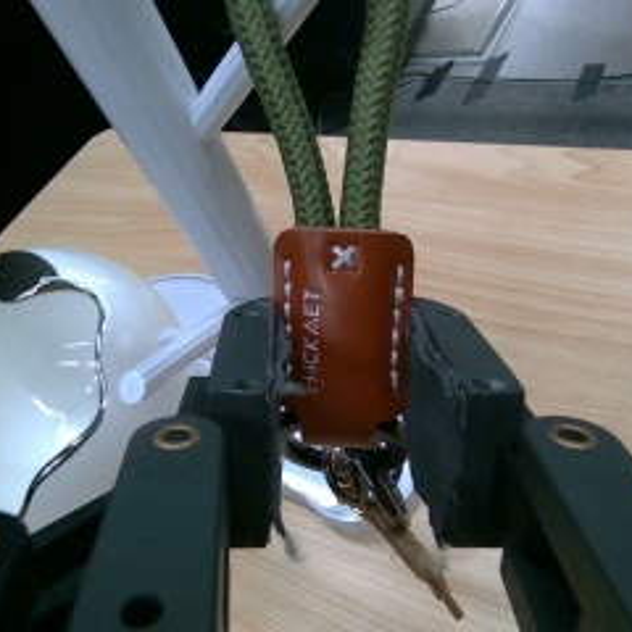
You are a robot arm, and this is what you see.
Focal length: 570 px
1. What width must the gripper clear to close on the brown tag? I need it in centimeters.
1.8
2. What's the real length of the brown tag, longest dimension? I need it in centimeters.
3.4
